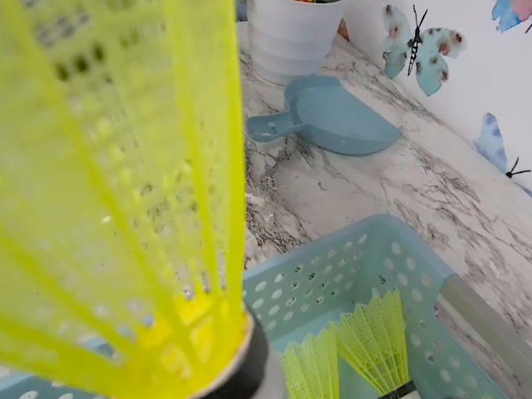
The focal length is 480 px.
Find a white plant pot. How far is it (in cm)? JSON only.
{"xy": [294, 29], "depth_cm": 56.8}
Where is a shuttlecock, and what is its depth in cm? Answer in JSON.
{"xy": [374, 352], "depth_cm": 32.3}
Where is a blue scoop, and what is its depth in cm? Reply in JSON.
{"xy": [350, 118], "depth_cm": 59.1}
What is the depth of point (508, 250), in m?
0.477
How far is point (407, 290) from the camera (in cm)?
34.6
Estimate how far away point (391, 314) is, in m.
0.330
